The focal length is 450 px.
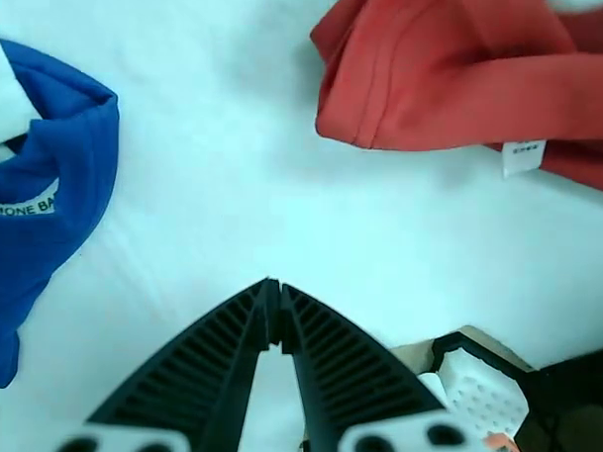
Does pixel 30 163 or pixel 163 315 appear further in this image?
pixel 163 315

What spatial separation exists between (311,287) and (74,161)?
0.114m

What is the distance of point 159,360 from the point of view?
3.77 inches

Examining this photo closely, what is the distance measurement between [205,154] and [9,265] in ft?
0.273

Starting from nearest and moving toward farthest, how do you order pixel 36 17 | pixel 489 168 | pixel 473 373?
pixel 36 17 < pixel 489 168 < pixel 473 373

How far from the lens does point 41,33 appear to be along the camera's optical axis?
0.154 m

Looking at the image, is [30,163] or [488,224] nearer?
[30,163]

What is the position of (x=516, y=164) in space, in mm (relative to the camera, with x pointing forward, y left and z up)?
(188, -90, 26)

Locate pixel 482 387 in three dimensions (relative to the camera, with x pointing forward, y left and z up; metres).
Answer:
(0.234, -0.095, -0.084)

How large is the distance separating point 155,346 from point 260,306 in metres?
0.131

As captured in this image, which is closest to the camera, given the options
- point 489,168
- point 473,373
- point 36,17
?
point 36,17

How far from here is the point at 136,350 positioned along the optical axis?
0.750 ft

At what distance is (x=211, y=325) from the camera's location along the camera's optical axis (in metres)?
0.109

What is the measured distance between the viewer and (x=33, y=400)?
242 millimetres

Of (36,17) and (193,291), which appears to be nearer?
(36,17)

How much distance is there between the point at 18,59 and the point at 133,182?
57 millimetres

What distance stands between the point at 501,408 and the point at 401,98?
0.599ft

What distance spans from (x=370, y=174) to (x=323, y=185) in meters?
0.020

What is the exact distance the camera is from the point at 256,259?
20.5cm

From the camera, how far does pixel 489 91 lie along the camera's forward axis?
16.0cm

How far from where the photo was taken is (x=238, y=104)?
170 millimetres

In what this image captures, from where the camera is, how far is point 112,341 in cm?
22.5

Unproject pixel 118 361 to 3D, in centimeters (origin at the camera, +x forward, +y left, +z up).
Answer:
(23.2, 9.5, -7.0)
